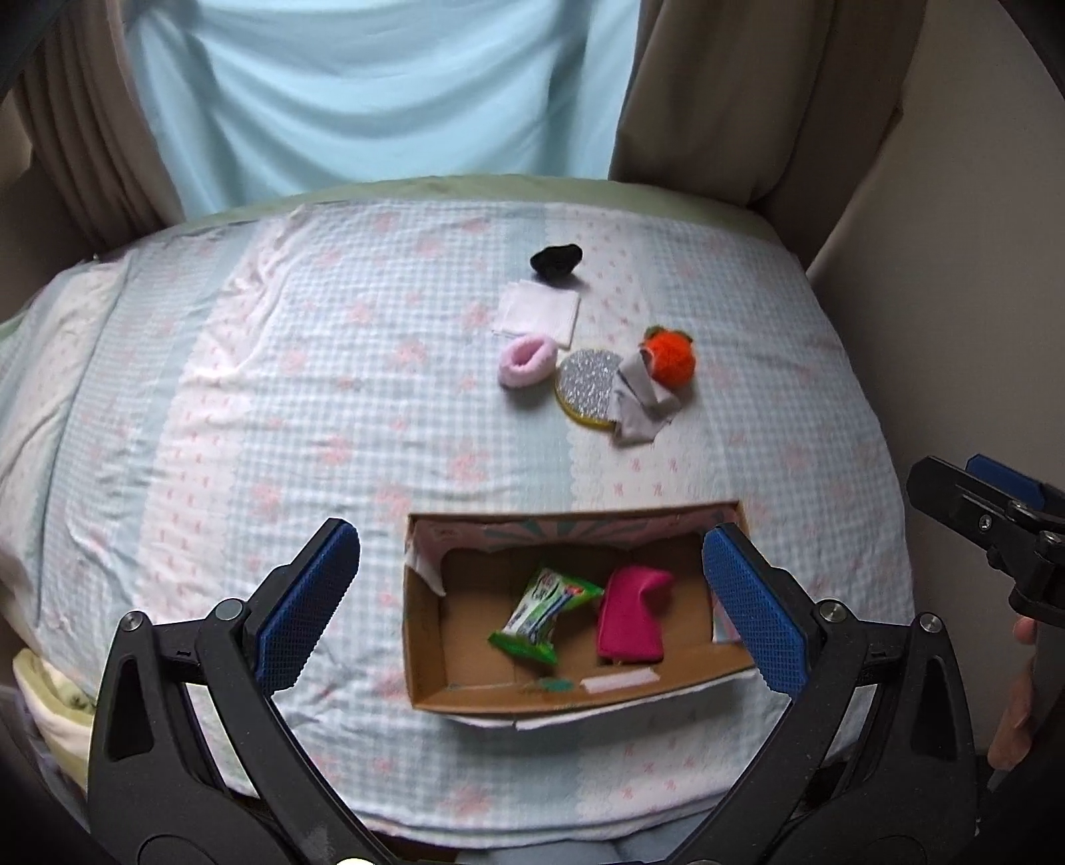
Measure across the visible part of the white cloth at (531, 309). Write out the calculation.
True span: about 11.1 cm
Edge pixels: (499, 302), (575, 320)
Apparent span = sqrt((575 - 499)^2 + (320 - 302)^2) = 78 px
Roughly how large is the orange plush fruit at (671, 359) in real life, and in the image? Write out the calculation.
True span: about 8.0 cm
Edge pixels: (661, 327), (680, 386)
Apparent span = sqrt((680 - 661)^2 + (386 - 327)^2) = 62 px
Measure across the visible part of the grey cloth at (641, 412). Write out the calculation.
True span: about 8.7 cm
Edge pixels: (614, 378), (657, 432)
Apparent span = sqrt((657 - 614)^2 + (432 - 378)^2) = 69 px
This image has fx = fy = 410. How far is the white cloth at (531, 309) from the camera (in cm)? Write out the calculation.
Depth = focal length * true span / apparent span = 410 * 11.1 / 78 = 58.3 cm
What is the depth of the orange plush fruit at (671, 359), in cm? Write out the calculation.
Depth = focal length * true span / apparent span = 410 * 8.0 / 62 = 52.9 cm
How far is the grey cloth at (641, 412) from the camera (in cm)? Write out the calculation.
Depth = focal length * true span / apparent span = 410 * 8.7 / 69 = 51.7 cm
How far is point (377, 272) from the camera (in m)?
0.589
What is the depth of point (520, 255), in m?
0.623
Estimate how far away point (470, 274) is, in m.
0.598
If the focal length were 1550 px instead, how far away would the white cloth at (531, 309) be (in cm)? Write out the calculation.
Depth = focal length * true span / apparent span = 1550 * 11.1 / 78 = 220.6 cm
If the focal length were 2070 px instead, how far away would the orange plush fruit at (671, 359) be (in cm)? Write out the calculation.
Depth = focal length * true span / apparent span = 2070 * 8.0 / 62 = 267.1 cm
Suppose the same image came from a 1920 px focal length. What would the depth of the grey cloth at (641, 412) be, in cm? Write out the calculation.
Depth = focal length * true span / apparent span = 1920 * 8.7 / 69 = 242.1 cm
